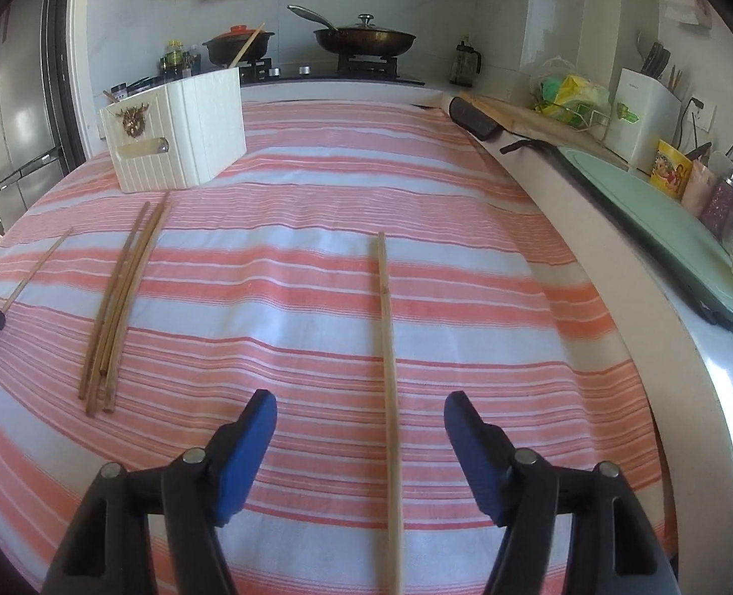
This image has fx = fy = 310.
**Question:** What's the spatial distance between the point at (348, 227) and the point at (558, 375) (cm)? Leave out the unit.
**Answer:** 18.0

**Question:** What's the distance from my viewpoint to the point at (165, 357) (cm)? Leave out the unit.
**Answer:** 14.4

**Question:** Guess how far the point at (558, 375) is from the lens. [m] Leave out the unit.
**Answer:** 0.147

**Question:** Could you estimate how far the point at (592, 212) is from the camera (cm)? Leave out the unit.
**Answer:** 19.0

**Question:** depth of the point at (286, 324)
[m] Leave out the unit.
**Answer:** 0.167

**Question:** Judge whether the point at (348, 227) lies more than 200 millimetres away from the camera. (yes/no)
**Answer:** yes

